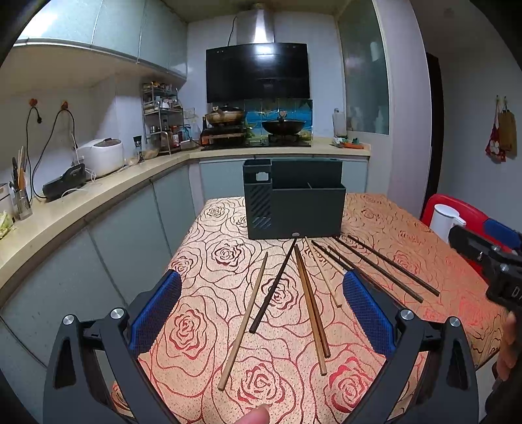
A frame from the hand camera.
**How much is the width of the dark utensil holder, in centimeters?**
roughly 20.8 cm

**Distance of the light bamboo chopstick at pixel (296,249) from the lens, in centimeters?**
Roughly 39.4 cm from the viewpoint.

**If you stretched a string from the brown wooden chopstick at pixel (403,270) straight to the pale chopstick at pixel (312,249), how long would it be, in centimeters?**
Roughly 19.1 cm.

